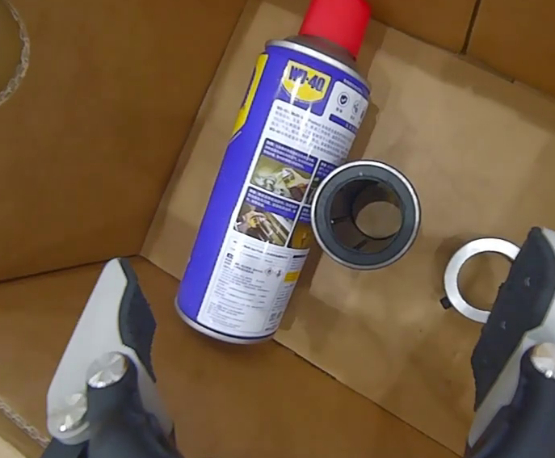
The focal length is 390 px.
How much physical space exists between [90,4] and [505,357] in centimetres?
20.8

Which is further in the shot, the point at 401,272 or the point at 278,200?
the point at 401,272

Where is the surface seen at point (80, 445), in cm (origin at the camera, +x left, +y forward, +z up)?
(4.1, 8.2, -4.4)

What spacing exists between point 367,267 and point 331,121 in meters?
0.07

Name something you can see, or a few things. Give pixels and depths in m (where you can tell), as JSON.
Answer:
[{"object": "box", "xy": [72, 29], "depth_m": 0.178}, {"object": "spray can", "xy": [277, 182], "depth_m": 0.194}, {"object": "flat metal ring", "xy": [474, 277]}, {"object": "short black sleeve", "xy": [367, 217], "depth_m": 0.242}]

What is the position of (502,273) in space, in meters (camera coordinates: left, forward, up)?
(-0.133, 0.213, -0.027)

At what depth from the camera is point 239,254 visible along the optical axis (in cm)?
20.5

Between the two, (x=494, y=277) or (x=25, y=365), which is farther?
(x=494, y=277)

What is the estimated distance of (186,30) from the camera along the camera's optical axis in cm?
22.9

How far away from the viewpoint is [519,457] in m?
0.06

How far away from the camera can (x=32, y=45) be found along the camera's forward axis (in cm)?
16.9

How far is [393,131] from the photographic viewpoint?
0.23 meters

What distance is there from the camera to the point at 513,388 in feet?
0.22

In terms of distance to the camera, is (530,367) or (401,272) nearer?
(530,367)

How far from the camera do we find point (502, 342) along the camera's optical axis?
0.08 metres

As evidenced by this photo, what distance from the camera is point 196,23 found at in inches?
9.19

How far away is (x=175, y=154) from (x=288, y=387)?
6.81 inches

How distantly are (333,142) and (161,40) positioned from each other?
0.11 m
